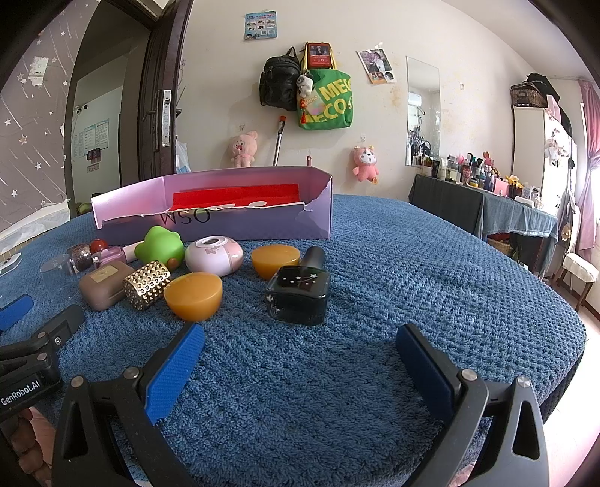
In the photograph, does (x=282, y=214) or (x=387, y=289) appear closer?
(x=387, y=289)

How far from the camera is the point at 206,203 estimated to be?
41.2cm

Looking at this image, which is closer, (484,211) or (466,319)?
(466,319)

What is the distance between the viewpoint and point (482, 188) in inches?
48.70

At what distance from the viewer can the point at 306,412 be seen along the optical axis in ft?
0.247

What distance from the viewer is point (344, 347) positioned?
0.354 ft

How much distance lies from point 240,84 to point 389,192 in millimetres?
1229

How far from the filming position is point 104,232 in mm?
214

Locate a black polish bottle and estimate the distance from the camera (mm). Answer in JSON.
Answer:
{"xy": [300, 292], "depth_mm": 121}

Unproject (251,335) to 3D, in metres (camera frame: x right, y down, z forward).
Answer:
(-0.026, 0.040, 0.115)

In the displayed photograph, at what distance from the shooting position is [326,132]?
1265mm

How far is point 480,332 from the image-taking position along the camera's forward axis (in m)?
0.105

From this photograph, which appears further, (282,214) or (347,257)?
(282,214)

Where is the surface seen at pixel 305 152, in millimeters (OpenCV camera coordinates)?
(30, -666, 1310)

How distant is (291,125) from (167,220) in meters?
1.280

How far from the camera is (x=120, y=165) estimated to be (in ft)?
3.939

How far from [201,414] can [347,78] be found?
4.979 ft

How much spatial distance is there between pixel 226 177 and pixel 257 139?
103.4cm

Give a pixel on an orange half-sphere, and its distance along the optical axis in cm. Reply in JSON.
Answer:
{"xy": [193, 295], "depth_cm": 12.1}
